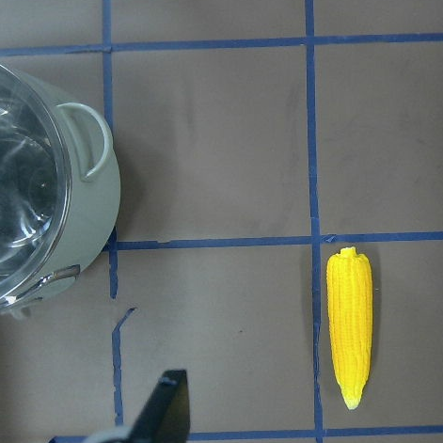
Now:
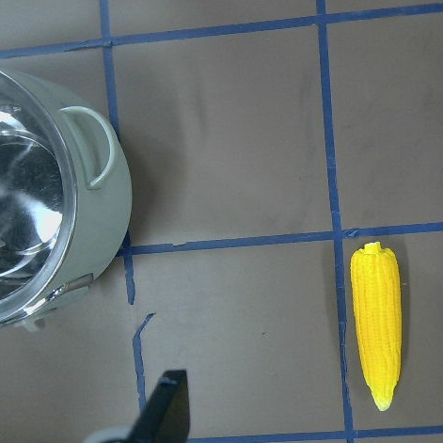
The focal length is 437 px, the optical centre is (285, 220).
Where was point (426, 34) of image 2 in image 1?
[404, 60]
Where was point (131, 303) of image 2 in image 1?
[113, 297]
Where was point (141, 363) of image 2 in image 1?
[119, 357]
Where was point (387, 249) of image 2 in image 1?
[362, 254]
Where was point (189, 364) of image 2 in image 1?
[167, 359]
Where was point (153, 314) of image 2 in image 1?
[134, 309]
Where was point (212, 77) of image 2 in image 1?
[205, 86]
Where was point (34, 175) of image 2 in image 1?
[24, 170]
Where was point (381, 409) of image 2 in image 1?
[350, 408]
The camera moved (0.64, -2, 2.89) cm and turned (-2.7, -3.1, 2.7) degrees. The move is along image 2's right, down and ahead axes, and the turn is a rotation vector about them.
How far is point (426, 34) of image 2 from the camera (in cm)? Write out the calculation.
Same point in image 1: (404, 60)
Lens distortion: small
Corrected for the turn = (404, 60) rotated by (2.7, 3.1, -2.7) degrees = (424, 27)
Parallax in y = 27 - 34 = -7 px, too small to triangulate
Estimated depth ≈ 47.5 cm
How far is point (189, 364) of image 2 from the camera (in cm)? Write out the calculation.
Same point in image 1: (167, 359)
Lens distortion: small
Corrected for the turn = (167, 359) rotated by (2.7, 3.1, -2.7) degrees = (199, 340)
Parallax in y = 340 - 364 = -24 px
Pixels from centre = 340 - 220 = 120 px
Depth = (focal length * move down - pixels from centre * move ahead) / parallax = (437 * (-2) - 120 * 2.89) / (-24) = (-874 - 346.8) / (-24) = -1220.8 / (-24) = 50.9 cm
